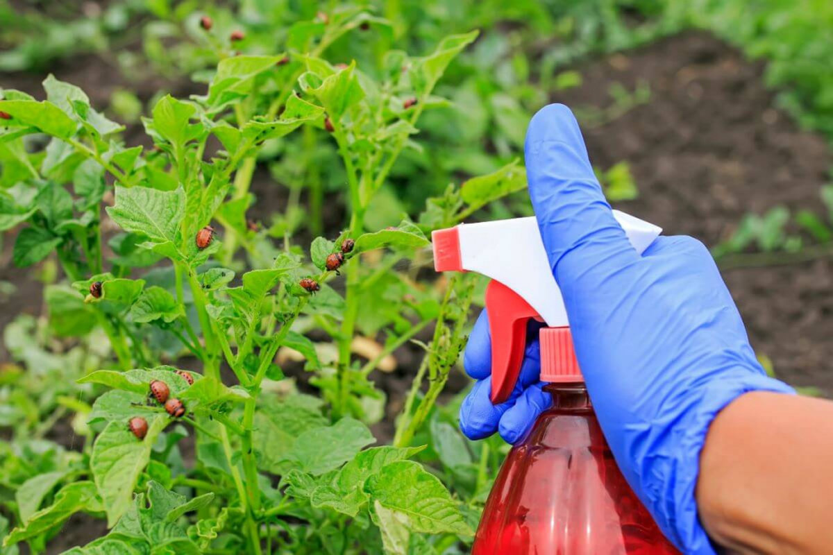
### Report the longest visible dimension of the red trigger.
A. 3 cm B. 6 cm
B.

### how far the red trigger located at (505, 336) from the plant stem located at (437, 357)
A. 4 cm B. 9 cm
B.

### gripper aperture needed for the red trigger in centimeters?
2 cm.

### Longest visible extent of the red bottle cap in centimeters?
3 cm.

